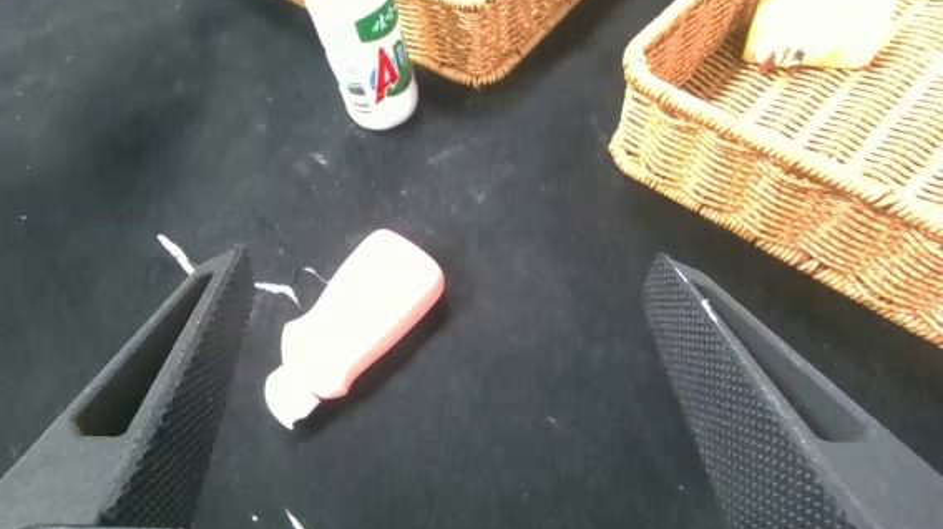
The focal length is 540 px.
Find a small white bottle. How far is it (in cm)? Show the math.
Location: (381, 105)
Endpoints: (330, 64), (404, 46)
Span in the image = √((404 − 330)² + (64 − 46)²) = 76 px
Real span ≈ 4.7 cm
Distance from the camera = focal length × real span ÷ span in the image = 540 × 4.7 ÷ 76 = 33.4 cm
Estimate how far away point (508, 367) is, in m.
0.283
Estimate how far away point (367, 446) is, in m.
0.281
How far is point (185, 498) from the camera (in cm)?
8.9
